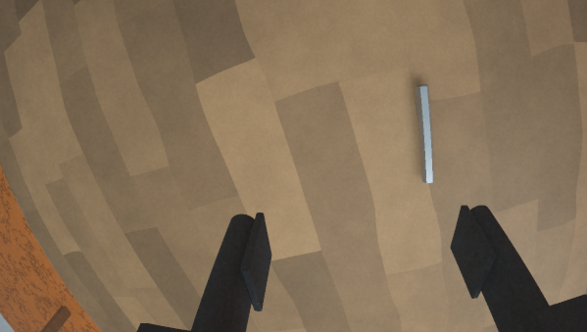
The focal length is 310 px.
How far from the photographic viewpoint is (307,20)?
16.2 centimetres

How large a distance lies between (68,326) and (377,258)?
8.797ft

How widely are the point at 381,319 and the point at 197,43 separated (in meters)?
0.260

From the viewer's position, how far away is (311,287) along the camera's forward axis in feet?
0.769

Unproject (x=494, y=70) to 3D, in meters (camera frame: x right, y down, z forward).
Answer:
(0.121, -0.060, 0.153)

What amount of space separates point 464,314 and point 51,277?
7.387 feet

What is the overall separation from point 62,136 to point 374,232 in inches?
10.75

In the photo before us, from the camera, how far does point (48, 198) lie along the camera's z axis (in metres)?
0.252

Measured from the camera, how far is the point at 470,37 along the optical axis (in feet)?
0.489

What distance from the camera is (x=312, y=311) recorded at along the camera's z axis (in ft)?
0.807

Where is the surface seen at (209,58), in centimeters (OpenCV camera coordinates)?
(-5.4, -6.6, 17.9)

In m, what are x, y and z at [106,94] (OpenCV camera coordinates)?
(-0.142, -0.052, 0.199)

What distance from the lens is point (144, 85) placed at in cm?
19.2

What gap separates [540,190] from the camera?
0.175 meters

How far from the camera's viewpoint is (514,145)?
168mm

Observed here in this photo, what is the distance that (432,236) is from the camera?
202mm
